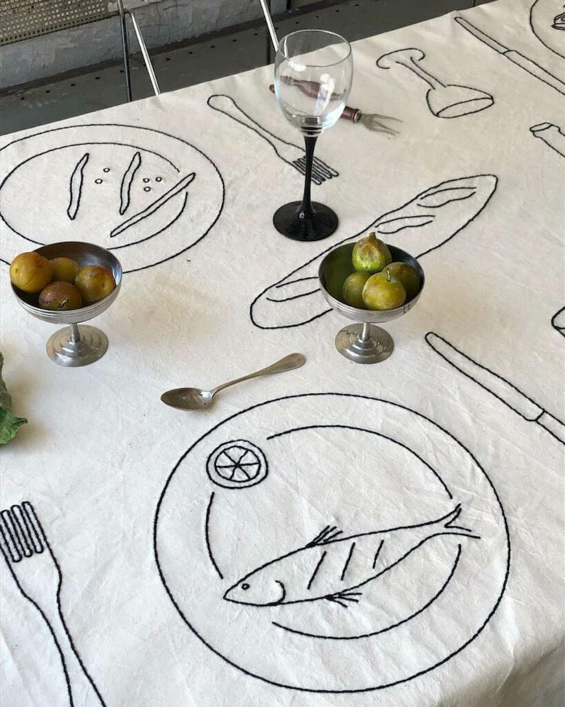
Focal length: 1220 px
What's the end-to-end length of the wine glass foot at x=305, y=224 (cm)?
Approximately 6.5 cm.

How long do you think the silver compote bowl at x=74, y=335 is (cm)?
Approximately 11.0 cm.

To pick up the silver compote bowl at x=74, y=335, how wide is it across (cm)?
Approximately 7.9 cm.

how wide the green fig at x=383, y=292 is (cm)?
Approximately 3.7 cm.

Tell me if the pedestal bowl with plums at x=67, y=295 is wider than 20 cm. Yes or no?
No.

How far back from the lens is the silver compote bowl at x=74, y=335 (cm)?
Approximately 108.4 cm.

